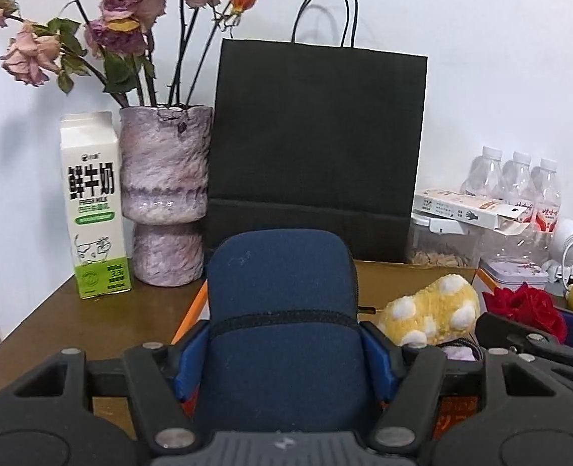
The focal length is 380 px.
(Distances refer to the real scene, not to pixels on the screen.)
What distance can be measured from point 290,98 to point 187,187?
0.542ft

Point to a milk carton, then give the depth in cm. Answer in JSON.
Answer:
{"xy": [95, 202], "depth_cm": 41.2}

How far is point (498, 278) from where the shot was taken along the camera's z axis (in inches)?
18.15

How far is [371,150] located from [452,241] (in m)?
0.168

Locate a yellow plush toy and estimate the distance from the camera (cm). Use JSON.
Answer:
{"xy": [430, 308], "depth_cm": 31.2}

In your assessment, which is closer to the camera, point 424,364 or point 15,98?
point 424,364

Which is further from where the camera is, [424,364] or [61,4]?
[61,4]

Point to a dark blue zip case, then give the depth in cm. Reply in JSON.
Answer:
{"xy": [281, 303], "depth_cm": 13.8}

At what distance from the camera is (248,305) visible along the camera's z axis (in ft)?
0.457

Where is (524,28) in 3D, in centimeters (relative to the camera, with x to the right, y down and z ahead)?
(40.0, -34.3, 46.6)

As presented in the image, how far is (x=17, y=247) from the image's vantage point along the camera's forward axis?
0.605m

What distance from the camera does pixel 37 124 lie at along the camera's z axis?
533 mm

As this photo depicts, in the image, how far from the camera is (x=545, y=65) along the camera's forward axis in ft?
1.584

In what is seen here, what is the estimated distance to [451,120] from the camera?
525mm

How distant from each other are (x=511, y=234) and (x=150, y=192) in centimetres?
44.8

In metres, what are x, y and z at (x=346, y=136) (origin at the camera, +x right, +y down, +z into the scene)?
(0.070, -0.114, 0.429)

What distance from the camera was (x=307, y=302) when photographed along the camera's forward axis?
138 mm

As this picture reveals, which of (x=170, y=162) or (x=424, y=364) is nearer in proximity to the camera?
(x=424, y=364)

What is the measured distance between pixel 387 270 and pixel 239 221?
193 mm

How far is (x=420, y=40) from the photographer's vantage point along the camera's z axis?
488mm

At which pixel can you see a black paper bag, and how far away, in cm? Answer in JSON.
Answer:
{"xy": [316, 147], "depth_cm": 43.6}
